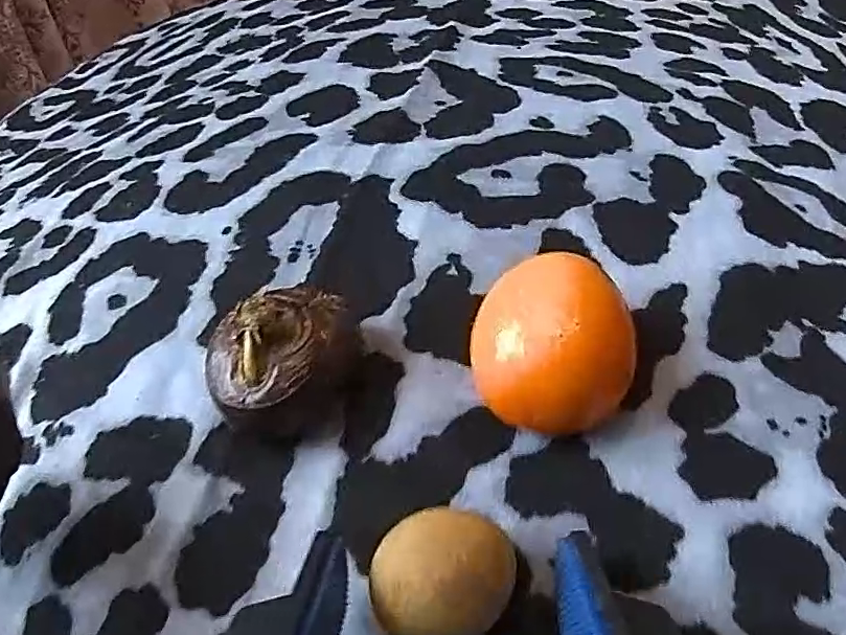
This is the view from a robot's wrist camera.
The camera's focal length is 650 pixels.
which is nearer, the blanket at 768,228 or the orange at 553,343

I'd say the orange.

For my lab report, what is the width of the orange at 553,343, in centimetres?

Looks like 3.6 cm.

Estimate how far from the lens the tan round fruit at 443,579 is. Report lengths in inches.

Roughly 4.3 in from the viewpoint.

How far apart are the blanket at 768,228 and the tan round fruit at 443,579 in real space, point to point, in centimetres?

Somewhere around 13.7 cm.

